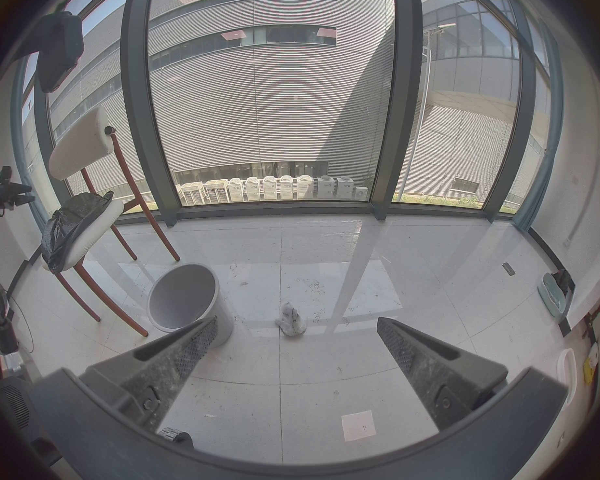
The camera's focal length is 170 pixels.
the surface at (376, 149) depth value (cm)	93.7
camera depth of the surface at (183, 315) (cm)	50.0
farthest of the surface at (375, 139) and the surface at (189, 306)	surface at (375, 139)
